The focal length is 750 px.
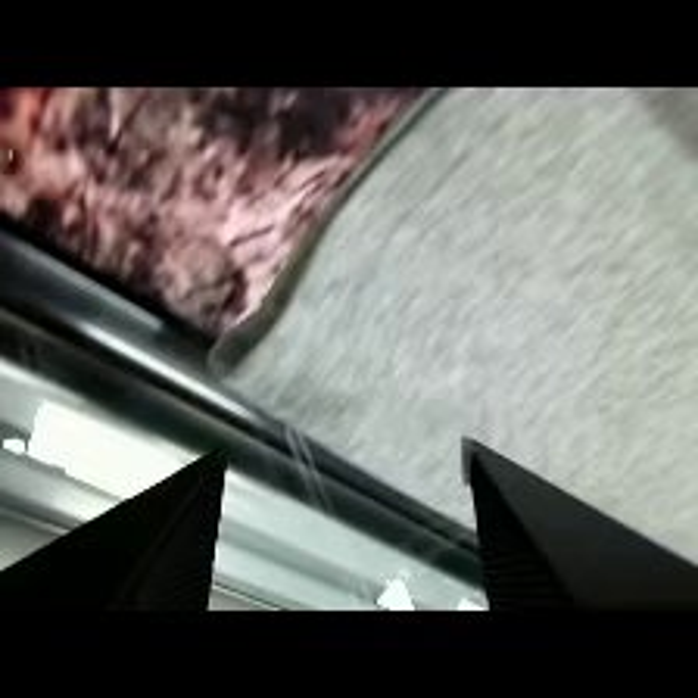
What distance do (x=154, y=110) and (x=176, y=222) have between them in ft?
0.088

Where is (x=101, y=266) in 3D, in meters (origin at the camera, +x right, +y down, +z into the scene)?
(-0.054, -0.023, 0.181)

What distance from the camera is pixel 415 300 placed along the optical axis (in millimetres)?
201

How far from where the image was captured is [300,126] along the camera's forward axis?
0.562ft

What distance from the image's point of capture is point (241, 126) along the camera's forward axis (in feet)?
0.554

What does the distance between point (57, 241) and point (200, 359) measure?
0.047m

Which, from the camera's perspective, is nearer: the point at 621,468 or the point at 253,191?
the point at 253,191

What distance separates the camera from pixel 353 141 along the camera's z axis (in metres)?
0.176

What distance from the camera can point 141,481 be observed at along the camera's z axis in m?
0.213

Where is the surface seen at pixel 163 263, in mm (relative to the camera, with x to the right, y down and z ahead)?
(-40, -24, 184)

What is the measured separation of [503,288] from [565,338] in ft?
0.092

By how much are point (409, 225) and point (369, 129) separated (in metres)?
0.027

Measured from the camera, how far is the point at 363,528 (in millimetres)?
242

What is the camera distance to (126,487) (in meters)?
0.213

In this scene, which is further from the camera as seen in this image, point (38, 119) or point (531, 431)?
point (531, 431)

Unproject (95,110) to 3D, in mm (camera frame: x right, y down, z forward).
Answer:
(-50, -54, 162)

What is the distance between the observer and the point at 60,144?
0.164m

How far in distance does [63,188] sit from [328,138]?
0.062 m

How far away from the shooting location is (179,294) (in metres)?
0.189

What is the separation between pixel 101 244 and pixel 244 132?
4.3cm
